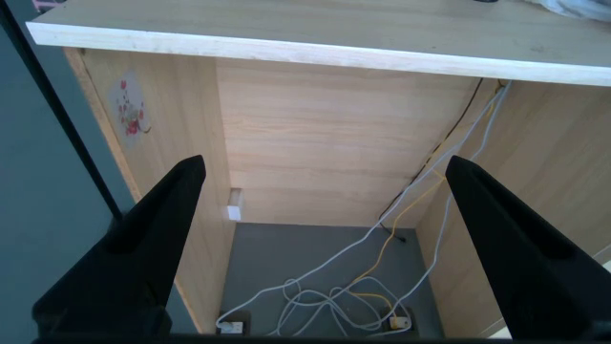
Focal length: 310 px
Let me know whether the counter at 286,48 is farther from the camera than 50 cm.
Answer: No
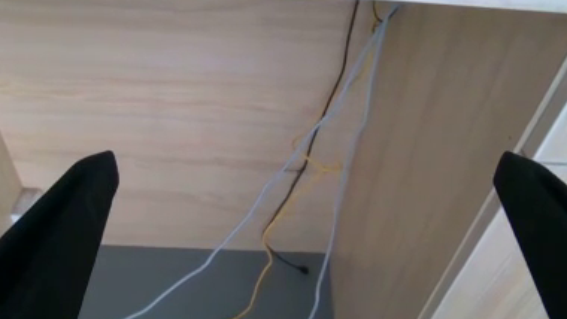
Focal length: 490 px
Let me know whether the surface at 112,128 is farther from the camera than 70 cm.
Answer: Yes
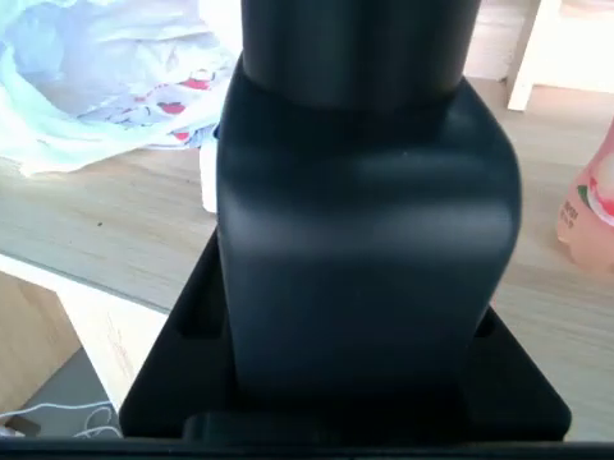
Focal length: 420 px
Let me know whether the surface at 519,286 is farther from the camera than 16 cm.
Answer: Yes
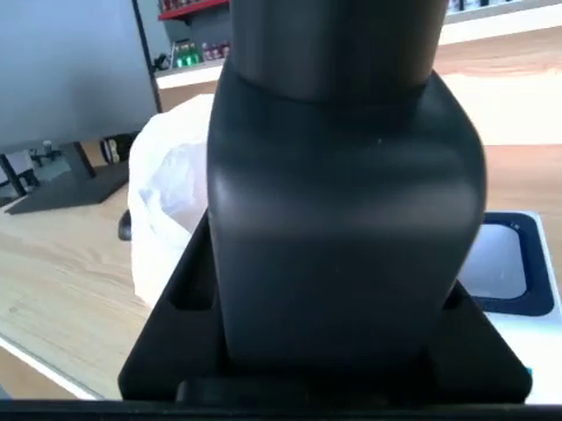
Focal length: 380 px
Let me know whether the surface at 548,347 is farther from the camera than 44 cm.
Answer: No
